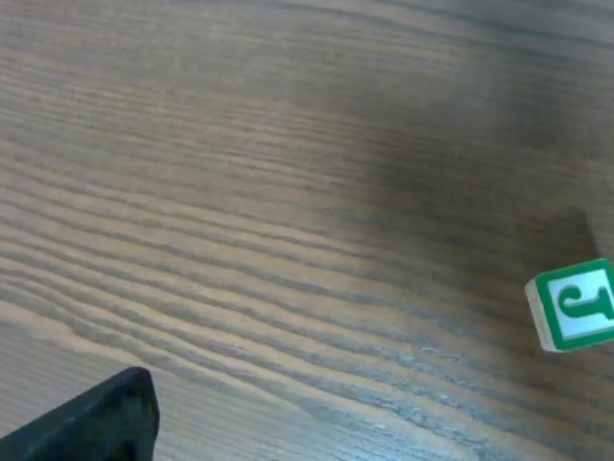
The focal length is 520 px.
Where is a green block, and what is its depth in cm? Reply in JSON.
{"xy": [574, 294], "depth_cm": 19.7}
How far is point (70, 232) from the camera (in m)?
0.27
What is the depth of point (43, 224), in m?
0.27
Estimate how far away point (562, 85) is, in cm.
24.8
